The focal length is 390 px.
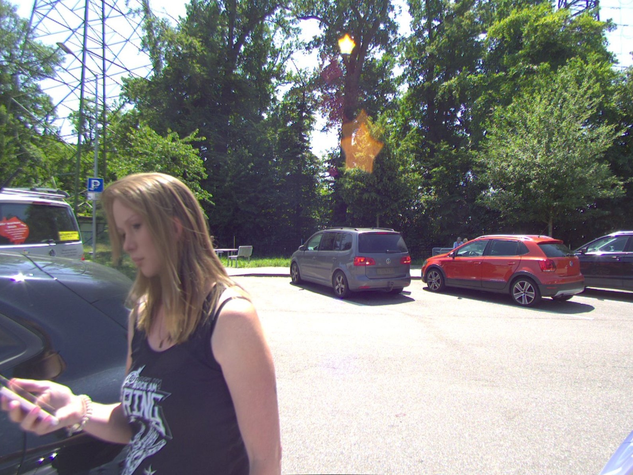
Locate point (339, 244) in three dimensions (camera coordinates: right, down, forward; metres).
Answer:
(0.59, 0.17, 9.42)

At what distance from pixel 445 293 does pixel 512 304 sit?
173cm

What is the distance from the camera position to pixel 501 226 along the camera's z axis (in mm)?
22873

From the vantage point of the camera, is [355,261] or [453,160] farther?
[453,160]

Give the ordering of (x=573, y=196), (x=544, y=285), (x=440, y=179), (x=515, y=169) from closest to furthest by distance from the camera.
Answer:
(x=544, y=285) < (x=573, y=196) < (x=515, y=169) < (x=440, y=179)

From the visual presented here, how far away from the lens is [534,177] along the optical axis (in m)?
18.7

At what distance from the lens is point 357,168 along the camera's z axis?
18.7 metres

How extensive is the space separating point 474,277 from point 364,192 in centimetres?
938

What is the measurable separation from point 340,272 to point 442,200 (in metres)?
16.8

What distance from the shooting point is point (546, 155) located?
17245 mm

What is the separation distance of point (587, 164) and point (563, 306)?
1233 cm

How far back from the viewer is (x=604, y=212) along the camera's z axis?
17.0 meters

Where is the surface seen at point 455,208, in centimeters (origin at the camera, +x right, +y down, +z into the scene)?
(913, -183, 2522)

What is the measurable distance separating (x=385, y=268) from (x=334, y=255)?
1.30 m

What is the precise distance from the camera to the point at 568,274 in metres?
7.91

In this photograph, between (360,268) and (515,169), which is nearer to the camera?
(360,268)

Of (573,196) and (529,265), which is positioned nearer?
(529,265)

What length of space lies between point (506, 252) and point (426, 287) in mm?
2544

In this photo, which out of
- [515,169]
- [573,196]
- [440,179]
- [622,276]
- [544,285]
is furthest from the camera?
[440,179]

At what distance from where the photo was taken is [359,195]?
1813 centimetres

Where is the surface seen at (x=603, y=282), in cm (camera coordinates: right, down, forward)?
(705, 104, 929)

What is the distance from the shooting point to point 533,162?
16583mm

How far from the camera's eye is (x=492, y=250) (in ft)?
29.4
